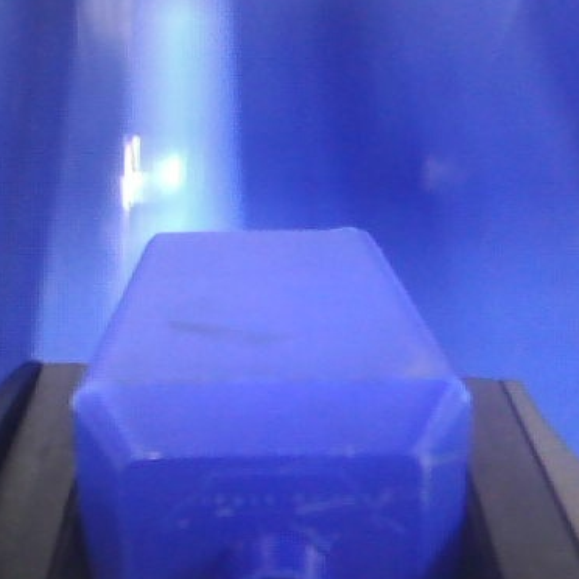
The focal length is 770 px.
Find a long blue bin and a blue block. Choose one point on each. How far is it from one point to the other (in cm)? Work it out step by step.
Long blue bin: at (525, 100), depth ~ 41.9 cm
Blue block: at (273, 403), depth ~ 8.0 cm
Gap across the image ~ 17.8 cm
Depth gap = 41.9 - 8.0 = 33.9 cm
Total distance = sqrt(gap across the image**2 + depth gap**2) = sqrt(17.8**2 + 33.9**2) = 38.3 cm
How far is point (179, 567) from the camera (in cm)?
8.0
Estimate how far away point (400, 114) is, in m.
0.41
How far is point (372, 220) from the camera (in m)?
0.38
